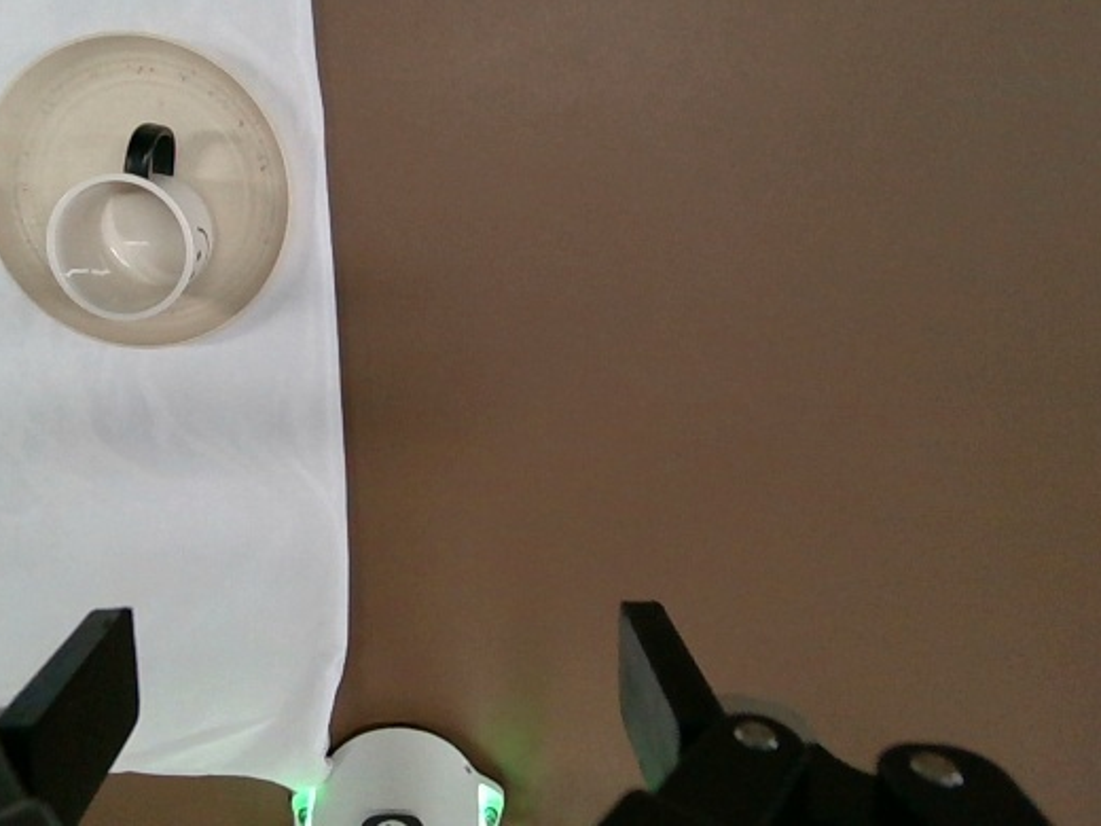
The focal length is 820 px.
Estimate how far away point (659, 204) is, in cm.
61.3
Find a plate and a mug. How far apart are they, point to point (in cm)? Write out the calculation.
Plate: at (24, 147), depth ≈ 59.7 cm
Mug: at (128, 246), depth ≈ 61.7 cm
Gap in the image plane ≈ 9.9 cm
Depth gap = 61.7 − 59.7 = 2.0 cm
Total distance = √(gap in the image plane² + depth gap²) = √(9.9² + 2.0²) = 10.1 cm
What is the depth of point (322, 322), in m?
0.63
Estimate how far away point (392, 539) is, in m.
0.68
